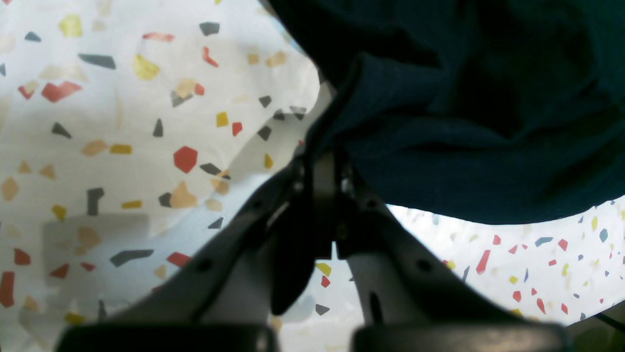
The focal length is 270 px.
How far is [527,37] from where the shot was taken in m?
0.19

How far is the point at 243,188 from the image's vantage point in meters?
0.16

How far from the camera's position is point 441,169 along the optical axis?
0.18 metres

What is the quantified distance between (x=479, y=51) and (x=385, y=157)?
105mm

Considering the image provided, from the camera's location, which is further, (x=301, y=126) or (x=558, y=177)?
(x=558, y=177)

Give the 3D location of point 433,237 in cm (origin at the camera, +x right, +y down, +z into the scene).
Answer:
(8.7, 4.4, 19.7)

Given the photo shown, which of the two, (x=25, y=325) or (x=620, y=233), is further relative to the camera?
(x=620, y=233)

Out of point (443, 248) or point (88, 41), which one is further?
point (443, 248)

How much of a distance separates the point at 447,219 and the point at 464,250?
0.111ft

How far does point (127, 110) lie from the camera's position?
0.14m

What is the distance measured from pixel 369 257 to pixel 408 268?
0.061 feet

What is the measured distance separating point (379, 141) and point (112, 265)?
16.5cm

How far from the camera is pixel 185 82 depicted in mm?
146

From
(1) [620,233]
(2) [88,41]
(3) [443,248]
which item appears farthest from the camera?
(1) [620,233]

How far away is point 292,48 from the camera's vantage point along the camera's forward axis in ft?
0.52

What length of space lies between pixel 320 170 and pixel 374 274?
43 mm

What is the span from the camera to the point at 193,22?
0.14 metres

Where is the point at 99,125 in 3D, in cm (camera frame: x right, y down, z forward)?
(-11.3, -2.7, 13.7)

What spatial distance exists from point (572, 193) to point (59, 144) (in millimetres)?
341

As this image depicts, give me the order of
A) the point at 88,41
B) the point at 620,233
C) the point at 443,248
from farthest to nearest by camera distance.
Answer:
the point at 620,233, the point at 443,248, the point at 88,41

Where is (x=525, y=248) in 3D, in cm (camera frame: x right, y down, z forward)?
(18.1, 6.1, 22.7)

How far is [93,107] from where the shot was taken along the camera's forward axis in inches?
5.31

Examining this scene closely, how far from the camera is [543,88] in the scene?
0.616ft
